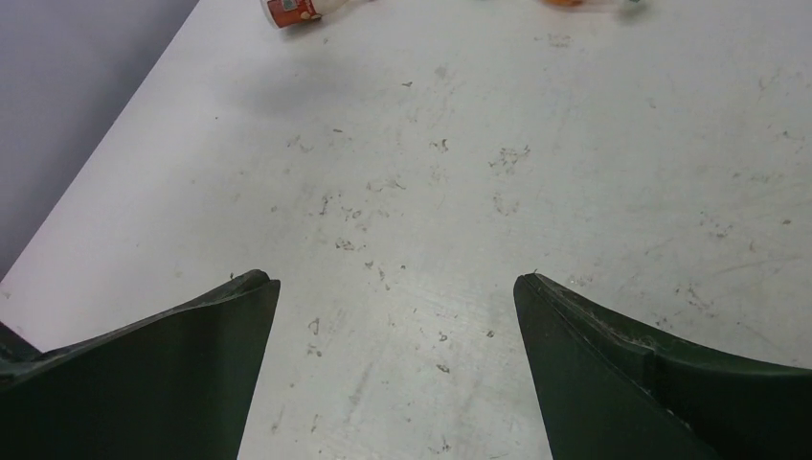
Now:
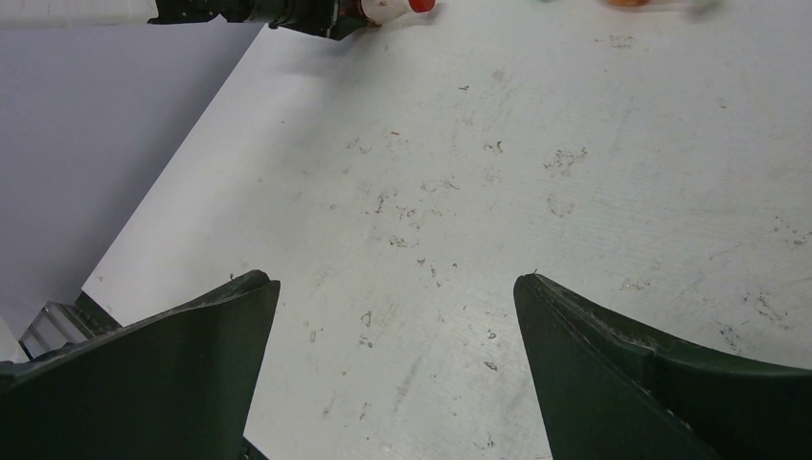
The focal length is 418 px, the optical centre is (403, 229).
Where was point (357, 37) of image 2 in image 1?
[295, 29]
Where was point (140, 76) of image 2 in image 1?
[45, 65]
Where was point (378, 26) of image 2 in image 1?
[317, 17]
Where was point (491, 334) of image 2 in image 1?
[442, 337]
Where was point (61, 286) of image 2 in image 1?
out of view
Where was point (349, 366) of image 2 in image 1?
[297, 377]
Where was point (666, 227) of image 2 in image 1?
[606, 224]
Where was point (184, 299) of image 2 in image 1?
[110, 314]
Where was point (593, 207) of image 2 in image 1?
[537, 205]
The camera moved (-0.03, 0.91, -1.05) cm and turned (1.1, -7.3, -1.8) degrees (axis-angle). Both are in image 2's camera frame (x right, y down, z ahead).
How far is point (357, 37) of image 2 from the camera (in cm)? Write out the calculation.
Match in image 1: (295, 29)
Lens distortion: small
Without the rotation = (295, 29) rotated by (-1.1, 7.3, 1.8) degrees = (357, 41)
Disparity in y = 41 − 37 = 4 px, too small to triangulate
Depth by eye ≈ 59.4 cm
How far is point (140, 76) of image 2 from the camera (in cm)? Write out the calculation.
Match in image 1: (45, 65)
Lens distortion: small
Without the rotation = (45, 65) rotated by (-1.1, 7.3, 1.8) degrees = (135, 79)
Disparity in x = 135 − 140 = -5 px, too small to triangulate
Depth by eye ≈ 63.1 cm
